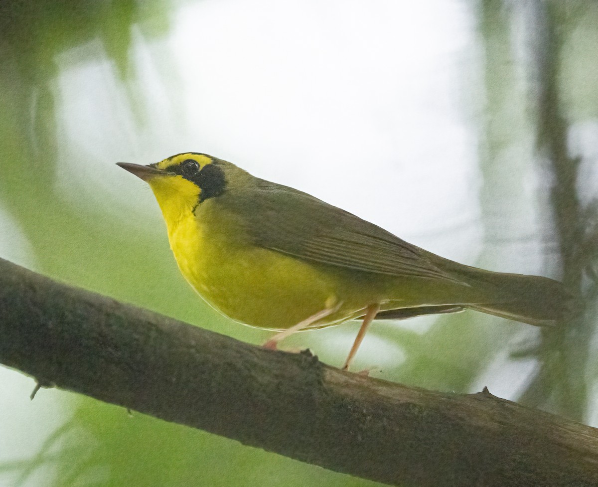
Please tell me whether the spot at (493, 155) or the bird seen at (318, 259) is farther from the camera.
A: the spot at (493, 155)
B: the bird seen at (318, 259)
-> A
what is distance of the spot at (78, 87) to the camera
A: 10.5 inches
B: 17.4 inches
C: 48.3 inches
D: 29.0 inches
-> A
Guess how far the spot at (218, 323) is from the lens.
A: 22.0 inches
B: 10.1 inches
-> B
How much distance separates the camera from the spot at (15, 61)?
A: 16.3 inches
B: 6.9 inches
C: 25.2 inches
D: 10.6 inches
-> D
